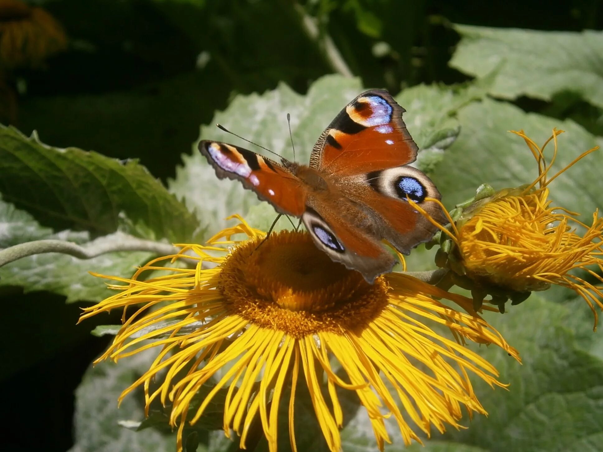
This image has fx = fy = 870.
Depth estimate for the peacock butterfly, please. A rough figure will do. -> roughly 16cm
